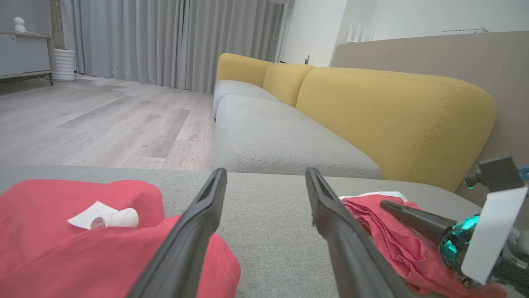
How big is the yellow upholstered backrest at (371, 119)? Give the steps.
Real size: about 109.0 cm
Opposite edges: (296, 105), (486, 141)
Apparent size = sqrt((486 - 296)^2 + (141 - 105)^2) = 193 px
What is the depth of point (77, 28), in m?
2.53
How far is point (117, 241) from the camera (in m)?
0.12
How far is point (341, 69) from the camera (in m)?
1.19
